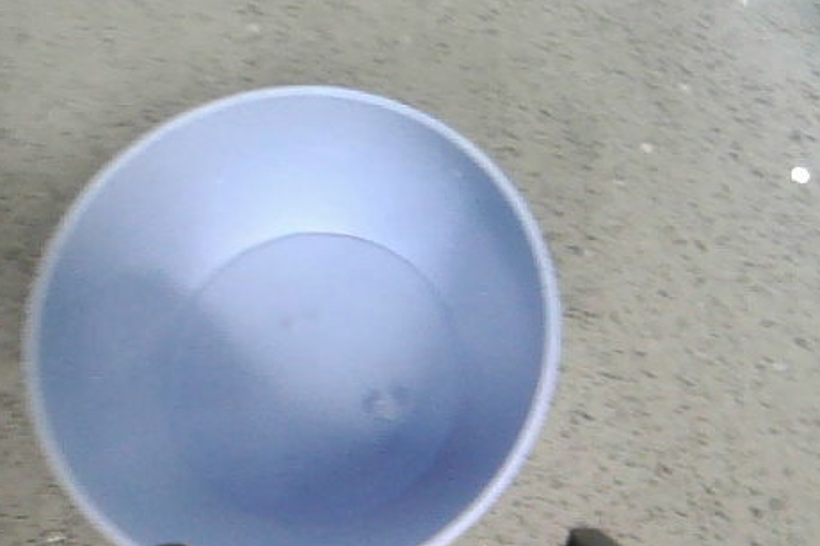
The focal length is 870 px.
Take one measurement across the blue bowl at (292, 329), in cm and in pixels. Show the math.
True size ≈ 15.1 cm
Opposite edges: (25, 342), (557, 342)
Size in pixels = 557 − 25 = 532 px
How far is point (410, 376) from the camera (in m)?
0.314
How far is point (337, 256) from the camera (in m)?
0.322
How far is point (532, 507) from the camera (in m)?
0.302
